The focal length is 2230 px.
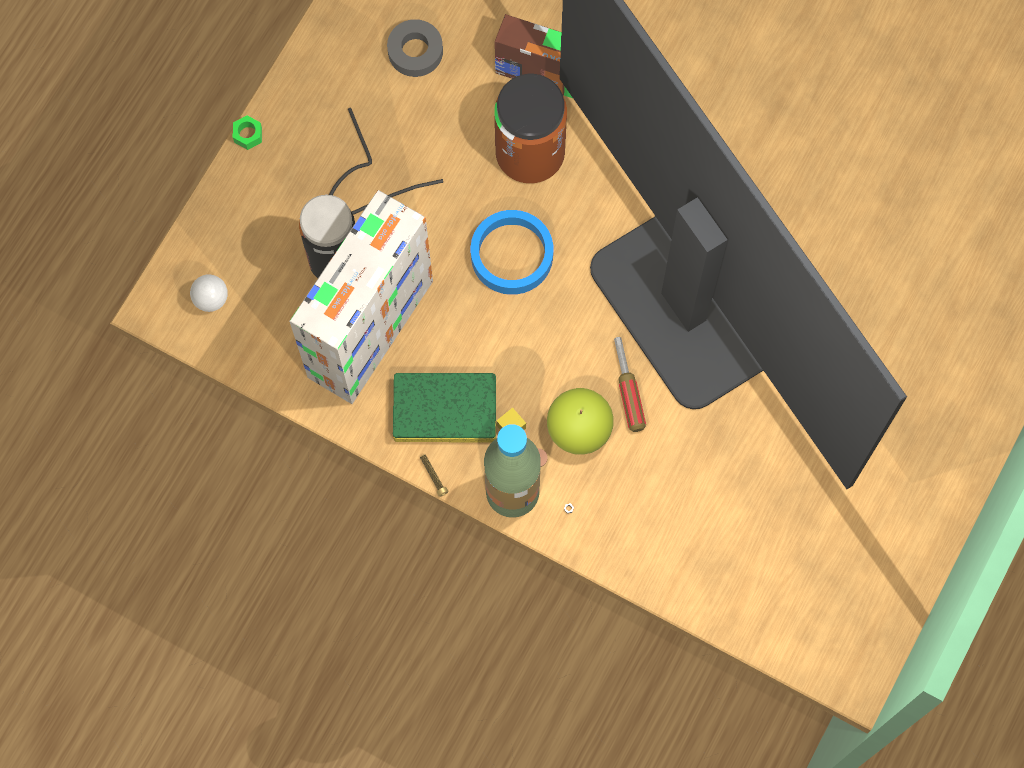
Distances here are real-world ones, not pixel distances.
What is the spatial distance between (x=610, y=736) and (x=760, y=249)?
115.3 cm

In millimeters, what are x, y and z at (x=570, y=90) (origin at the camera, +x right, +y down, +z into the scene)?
(66, -332, 2520)

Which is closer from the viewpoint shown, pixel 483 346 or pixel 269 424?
pixel 483 346

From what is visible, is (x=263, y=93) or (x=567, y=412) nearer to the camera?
(x=567, y=412)

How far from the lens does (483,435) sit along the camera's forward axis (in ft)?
8.149

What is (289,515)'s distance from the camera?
3.247 metres

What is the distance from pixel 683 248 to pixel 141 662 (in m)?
1.225

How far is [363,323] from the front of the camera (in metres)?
2.360

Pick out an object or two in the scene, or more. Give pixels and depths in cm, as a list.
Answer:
- nut (245, 124): 260.6 cm

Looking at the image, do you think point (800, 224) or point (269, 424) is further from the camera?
point (269, 424)

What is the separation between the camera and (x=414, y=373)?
8.217 ft

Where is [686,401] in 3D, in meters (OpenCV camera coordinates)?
(0.196, 0.020, 2.510)

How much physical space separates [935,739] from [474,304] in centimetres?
106.1

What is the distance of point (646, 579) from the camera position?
2463mm

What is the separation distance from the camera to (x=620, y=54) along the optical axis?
226.1 centimetres

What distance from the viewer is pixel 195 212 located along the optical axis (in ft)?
8.482

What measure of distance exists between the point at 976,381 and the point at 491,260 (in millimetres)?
569

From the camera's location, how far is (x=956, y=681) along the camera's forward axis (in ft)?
10.421
